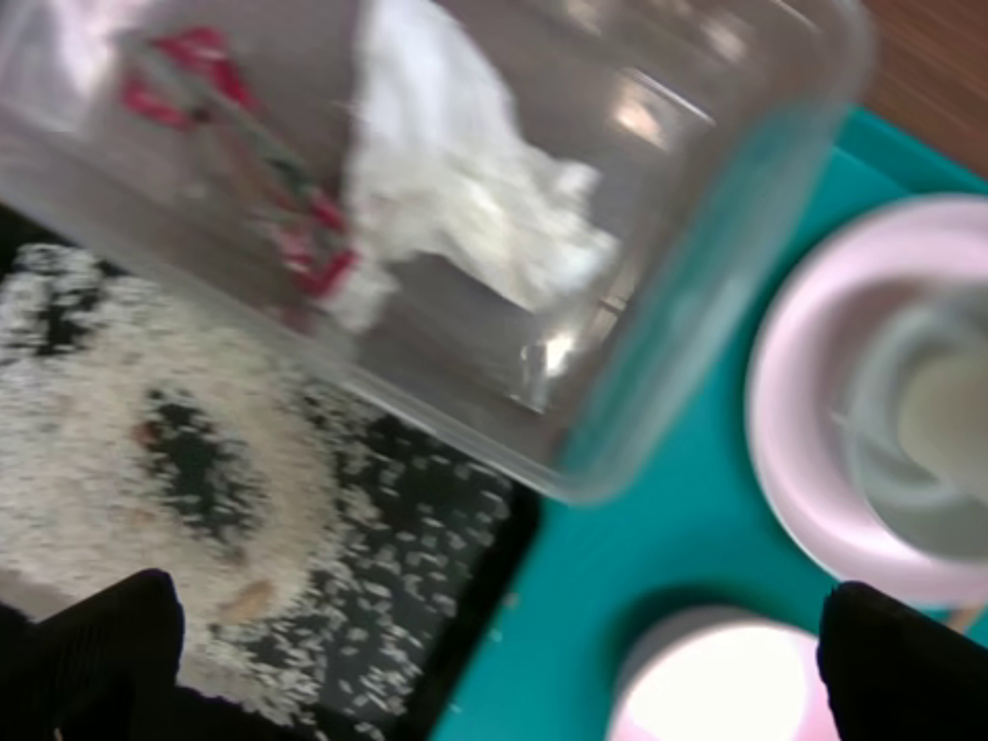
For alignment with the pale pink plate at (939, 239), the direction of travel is right.
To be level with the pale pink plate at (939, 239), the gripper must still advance 0.237 m.
